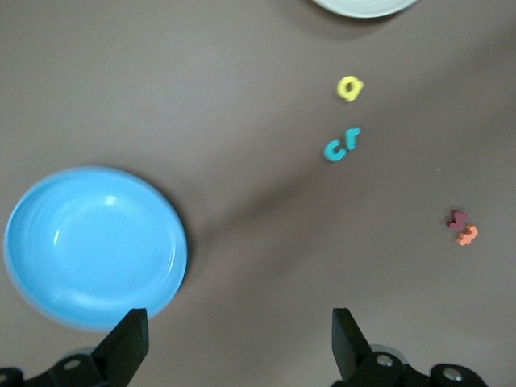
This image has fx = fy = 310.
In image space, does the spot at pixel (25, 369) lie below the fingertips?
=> Yes.
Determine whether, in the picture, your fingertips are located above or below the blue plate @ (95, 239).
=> In the picture, the fingertips are below the blue plate @ (95, 239).
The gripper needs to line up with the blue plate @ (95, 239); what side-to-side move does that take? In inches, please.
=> Should be 7.4 inches to the left.
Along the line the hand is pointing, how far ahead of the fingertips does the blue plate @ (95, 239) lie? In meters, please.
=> Around 0.210 meters forward.
